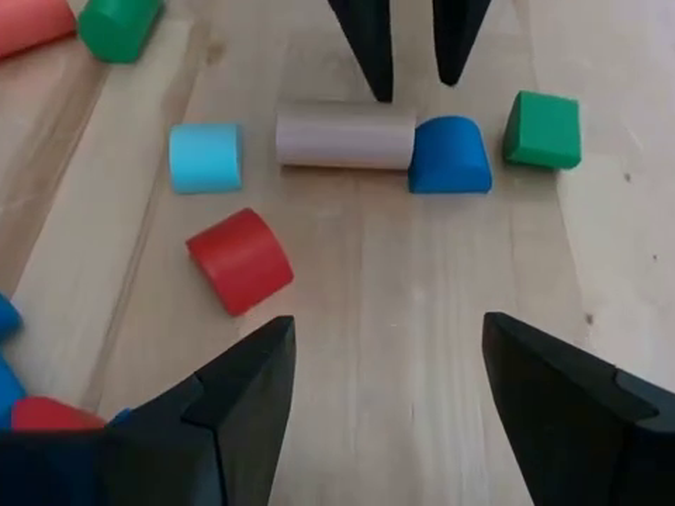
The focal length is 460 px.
- where's the blue block at [450, 163] from the tool tip, lateral vertical and depth
a: 1 in to the right / 1 in down / 4 in forward b: 1 in to the right / 1 in up / 4 in forward c: 1 in to the left / 1 in down / 4 in forward d: 1 in to the left / 1 in up / 4 in forward
- b
- For alignment with the red block at [235, 250], is a left correction of the hand required?
a: Yes b: No
- a
- Give the straight-line distance between the green block at [542, 142] and the tool tip.
a: 3 in b: 6 in c: 12 in
- b
- Within 0.9 in, is the end effector aimed at the plain wood cylinder at [332, 134]?
a: Yes b: No
- b
- How far does the plain wood cylinder at [332, 134] lie from the point of view of this shot?
a: 8 in b: 13 in
- a
